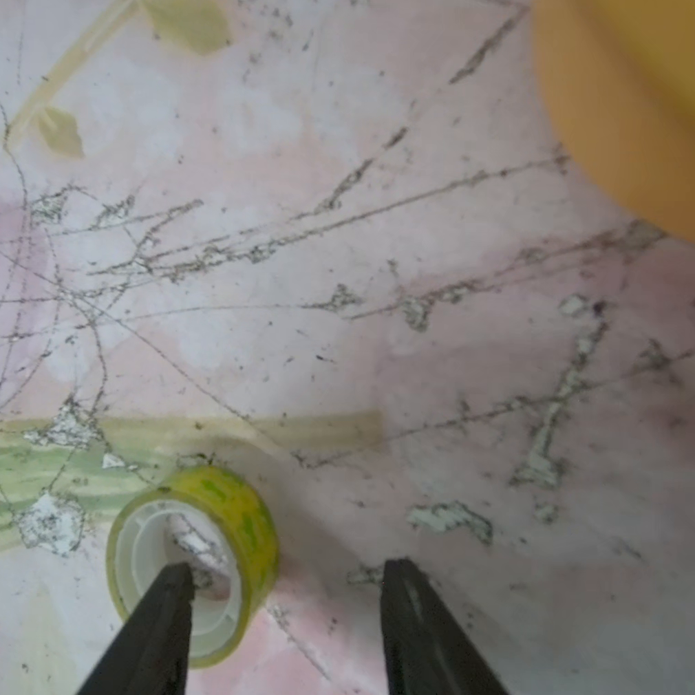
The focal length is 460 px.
How far left or right of the fingertips is the tape roll at pixel 246,510?

0.9 centimeters left

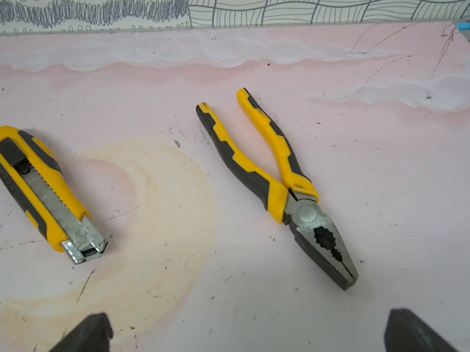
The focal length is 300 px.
How far left or right of the fingertips is the utility knife at pixel 43,192?

14.2 centimeters left

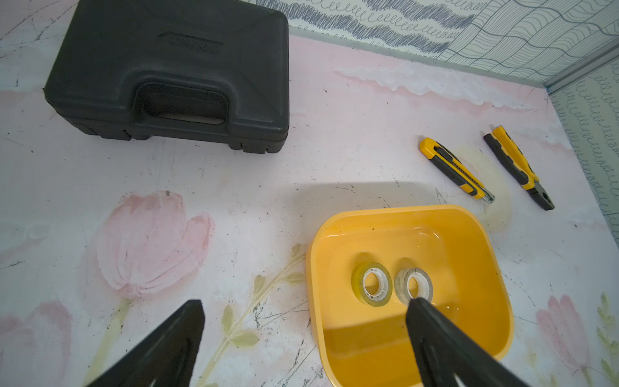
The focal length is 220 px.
How far left or right of the fingertips is the yellow utility knife at pixel 455,171?

25.3 centimeters right

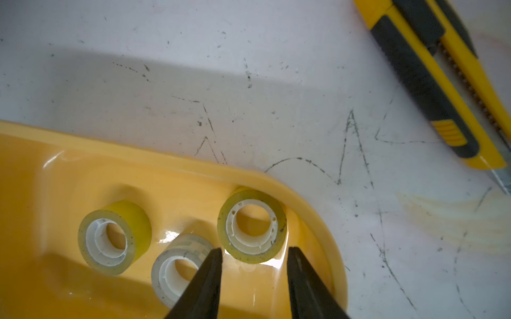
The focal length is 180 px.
How far left or right of the fingertips is the yellow utility knife at pixel 431,80?

10.3 centimeters right

